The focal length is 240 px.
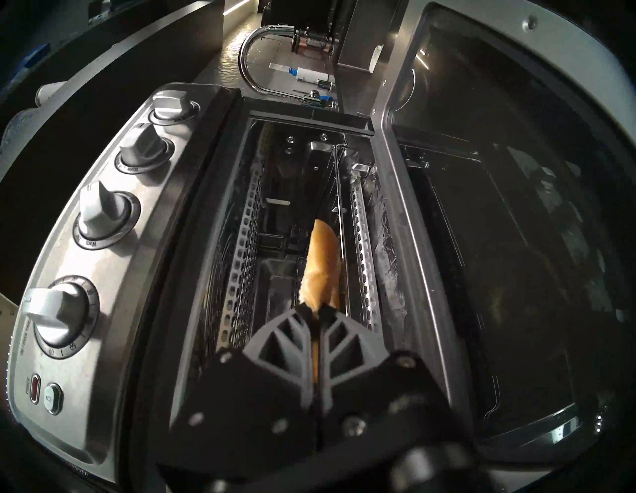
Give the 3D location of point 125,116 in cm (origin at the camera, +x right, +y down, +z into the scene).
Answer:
(-51.0, -34.3, 54.8)

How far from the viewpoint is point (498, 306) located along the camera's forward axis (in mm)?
176

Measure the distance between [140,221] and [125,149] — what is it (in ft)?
0.210

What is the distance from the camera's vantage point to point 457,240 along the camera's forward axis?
0.764ft

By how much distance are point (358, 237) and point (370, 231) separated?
0.019m

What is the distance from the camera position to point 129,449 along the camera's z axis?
94 mm

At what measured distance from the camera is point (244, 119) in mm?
271

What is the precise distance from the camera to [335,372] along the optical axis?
3.00 inches

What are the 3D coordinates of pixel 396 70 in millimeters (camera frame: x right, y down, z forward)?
(89, -194, 245)

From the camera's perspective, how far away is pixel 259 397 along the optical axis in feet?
0.205

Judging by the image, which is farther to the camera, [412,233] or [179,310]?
[412,233]

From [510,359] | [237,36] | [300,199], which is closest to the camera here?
[510,359]

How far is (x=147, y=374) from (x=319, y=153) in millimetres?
289

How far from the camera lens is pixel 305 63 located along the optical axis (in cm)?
115.6

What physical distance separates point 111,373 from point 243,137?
9.41 inches

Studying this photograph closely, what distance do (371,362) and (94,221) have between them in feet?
0.557

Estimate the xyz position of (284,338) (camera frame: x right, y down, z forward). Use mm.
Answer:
(-12, 35, 89)

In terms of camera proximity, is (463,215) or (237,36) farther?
(237,36)

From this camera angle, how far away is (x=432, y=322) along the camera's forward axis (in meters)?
0.154

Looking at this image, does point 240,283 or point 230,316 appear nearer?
point 230,316

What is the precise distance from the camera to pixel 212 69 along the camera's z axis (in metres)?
1.038

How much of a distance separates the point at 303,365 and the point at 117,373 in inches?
4.20

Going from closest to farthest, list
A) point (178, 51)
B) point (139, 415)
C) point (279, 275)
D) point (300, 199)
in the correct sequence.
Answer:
point (139, 415), point (300, 199), point (279, 275), point (178, 51)
